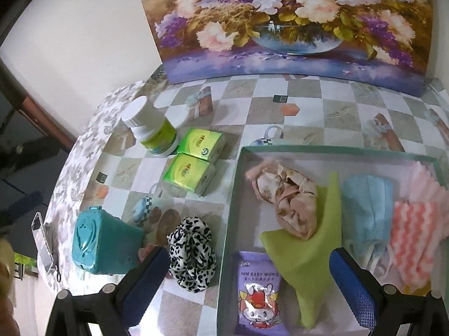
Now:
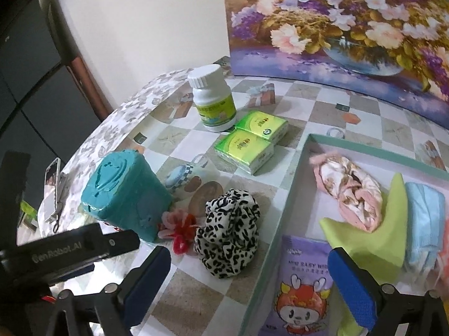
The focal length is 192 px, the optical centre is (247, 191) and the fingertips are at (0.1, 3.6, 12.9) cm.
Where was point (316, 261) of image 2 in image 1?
[263, 271]
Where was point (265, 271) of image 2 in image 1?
[224, 284]
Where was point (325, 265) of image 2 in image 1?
[270, 272]
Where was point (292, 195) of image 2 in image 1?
[233, 215]
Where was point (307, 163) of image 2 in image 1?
[244, 178]
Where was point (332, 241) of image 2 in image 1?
[271, 255]
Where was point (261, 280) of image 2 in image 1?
[222, 291]
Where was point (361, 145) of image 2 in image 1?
[298, 145]
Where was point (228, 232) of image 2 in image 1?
[188, 259]
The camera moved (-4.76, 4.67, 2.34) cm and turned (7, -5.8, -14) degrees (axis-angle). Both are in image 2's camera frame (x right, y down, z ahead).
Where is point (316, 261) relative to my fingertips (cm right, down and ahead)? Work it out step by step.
In image 1: (263, 271)
Lens distortion: too large to triangulate
Depth ≈ 14.7 cm
Right of the camera ≈ 5.8 cm
Down from the camera ≈ 5.9 cm
From the fingertips = (right, down, depth) - fingertips = (5.8, 5.9, 14.7) - (0.1, 3.6, 12.9) = (5.7, 2.3, 1.8) cm
Between the fingers? no
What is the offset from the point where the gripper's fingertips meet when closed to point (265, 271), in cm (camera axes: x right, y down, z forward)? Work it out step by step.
In image 1: (224, 284)
Lens distortion: too large to triangulate
Depth ≈ 14.9 cm
Right of the camera ≈ 1.5 cm
Down from the camera ≈ 6.6 cm
From the fingertips = (right, down, depth) - fingertips = (1.5, 6.6, 14.9) - (0.1, 3.6, 12.9) = (1.4, 3.0, 2.0) cm
Between the fingers? no
